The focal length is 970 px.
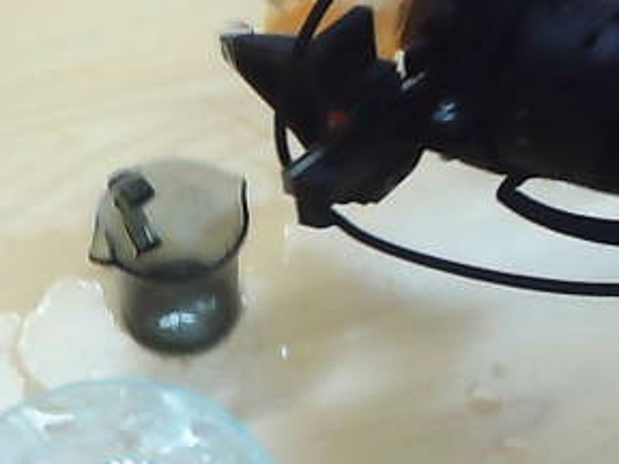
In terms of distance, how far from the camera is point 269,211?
451mm

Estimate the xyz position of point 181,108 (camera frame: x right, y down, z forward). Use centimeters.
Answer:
(-6.4, -6.2, 48.7)

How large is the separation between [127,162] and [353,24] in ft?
0.649

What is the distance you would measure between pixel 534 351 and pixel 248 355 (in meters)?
0.117

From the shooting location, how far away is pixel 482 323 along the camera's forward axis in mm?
421

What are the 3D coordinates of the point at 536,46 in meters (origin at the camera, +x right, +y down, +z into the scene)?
(0.062, -0.051, 0.286)

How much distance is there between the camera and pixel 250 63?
325 mm

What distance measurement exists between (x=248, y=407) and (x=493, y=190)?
0.159 m

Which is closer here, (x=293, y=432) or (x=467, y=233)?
(x=293, y=432)

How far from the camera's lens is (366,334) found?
1.360 feet

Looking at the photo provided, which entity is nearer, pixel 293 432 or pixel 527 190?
pixel 293 432

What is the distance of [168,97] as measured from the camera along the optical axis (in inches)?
19.33

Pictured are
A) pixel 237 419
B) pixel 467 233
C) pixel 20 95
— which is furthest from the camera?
pixel 20 95

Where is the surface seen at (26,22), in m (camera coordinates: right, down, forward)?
(-0.152, -0.113, 0.519)

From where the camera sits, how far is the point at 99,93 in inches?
19.32

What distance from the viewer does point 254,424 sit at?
15.17 inches

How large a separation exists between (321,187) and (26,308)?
17.8 centimetres

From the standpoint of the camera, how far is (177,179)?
394 millimetres

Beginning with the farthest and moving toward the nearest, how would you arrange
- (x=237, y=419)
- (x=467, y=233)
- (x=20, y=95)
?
1. (x=20, y=95)
2. (x=467, y=233)
3. (x=237, y=419)

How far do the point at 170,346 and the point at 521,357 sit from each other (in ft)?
0.472

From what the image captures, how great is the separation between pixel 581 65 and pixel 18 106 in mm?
300

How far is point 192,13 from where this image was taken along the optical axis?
1.734 ft

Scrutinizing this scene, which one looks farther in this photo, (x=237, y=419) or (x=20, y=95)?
(x=20, y=95)
